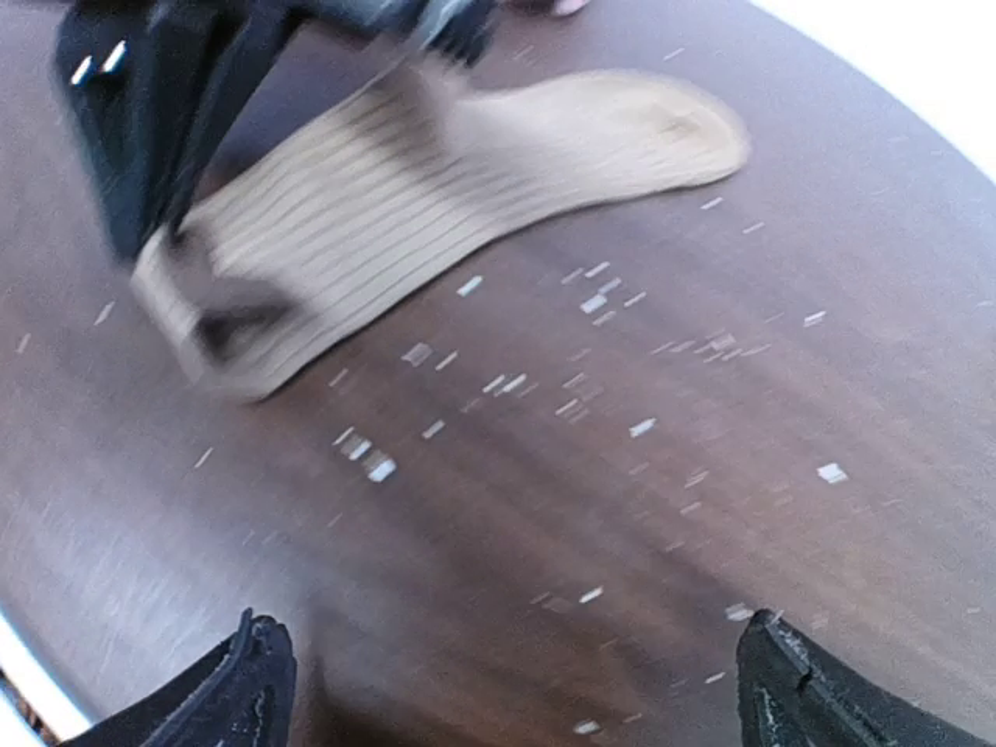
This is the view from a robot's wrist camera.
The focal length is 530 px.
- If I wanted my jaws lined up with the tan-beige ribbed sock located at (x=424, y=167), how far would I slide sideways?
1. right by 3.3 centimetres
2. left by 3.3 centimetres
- 2. left by 3.3 centimetres
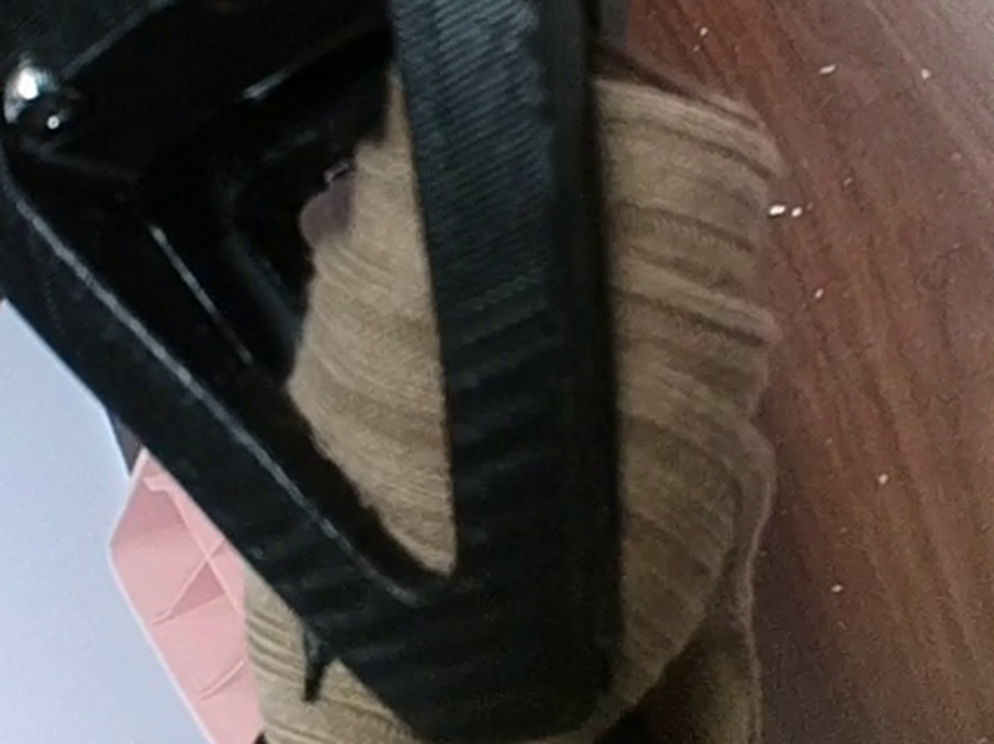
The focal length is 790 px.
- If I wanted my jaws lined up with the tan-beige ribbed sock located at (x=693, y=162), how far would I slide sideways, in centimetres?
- Right by 1.7 centimetres
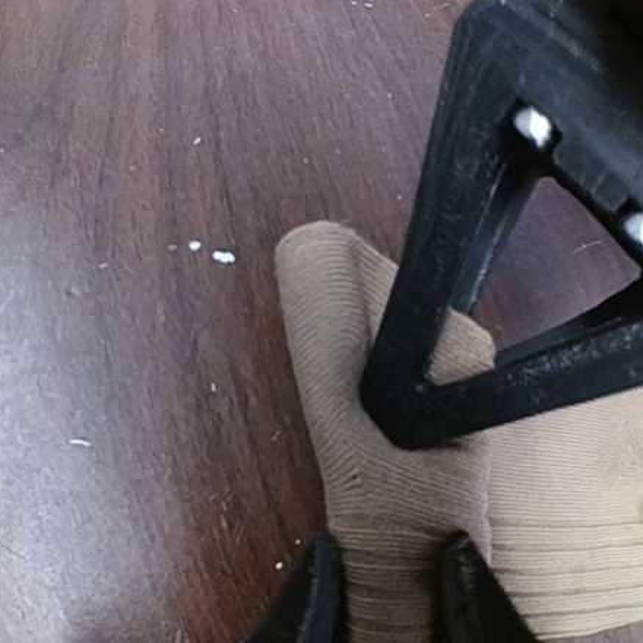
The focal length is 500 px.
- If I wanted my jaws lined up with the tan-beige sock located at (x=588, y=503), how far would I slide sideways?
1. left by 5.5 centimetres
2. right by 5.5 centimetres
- 2. right by 5.5 centimetres
